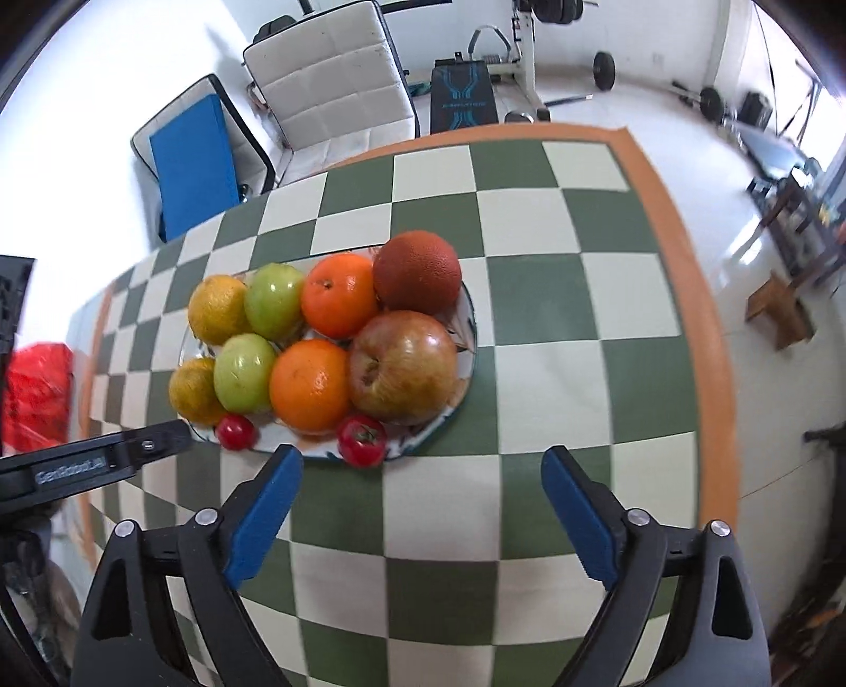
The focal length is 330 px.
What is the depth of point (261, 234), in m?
0.316
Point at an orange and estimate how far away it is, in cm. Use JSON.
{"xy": [310, 397], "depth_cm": 18.8}
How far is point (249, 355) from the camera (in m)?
0.207
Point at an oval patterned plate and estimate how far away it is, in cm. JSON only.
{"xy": [459, 321], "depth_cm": 21.1}
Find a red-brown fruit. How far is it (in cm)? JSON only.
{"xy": [415, 268], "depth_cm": 17.9}
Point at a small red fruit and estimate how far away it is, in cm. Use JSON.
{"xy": [362, 437], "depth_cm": 18.3}
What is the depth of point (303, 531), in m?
0.219
